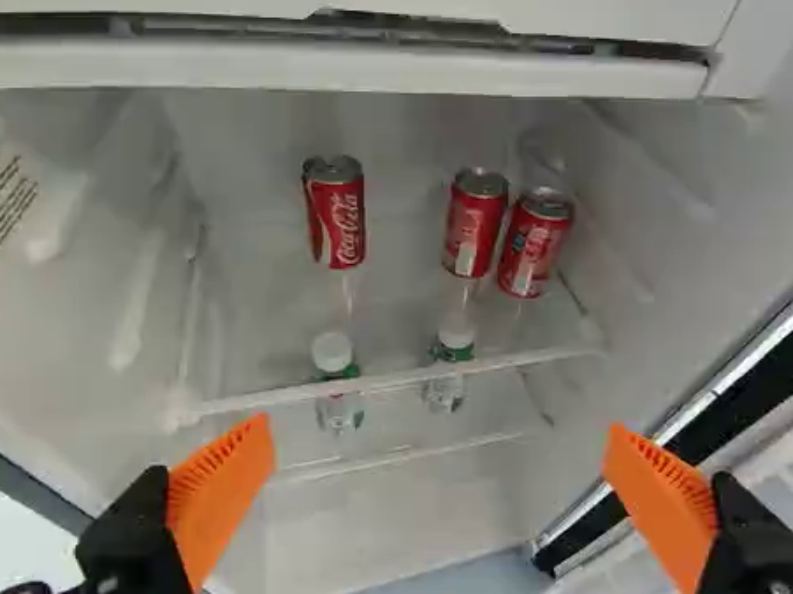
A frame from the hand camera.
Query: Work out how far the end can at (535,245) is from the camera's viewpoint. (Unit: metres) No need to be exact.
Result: 0.41 metres
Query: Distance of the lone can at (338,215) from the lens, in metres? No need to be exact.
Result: 0.40 metres
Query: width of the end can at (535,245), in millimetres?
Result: 55 millimetres
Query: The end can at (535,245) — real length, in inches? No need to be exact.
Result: 4 inches
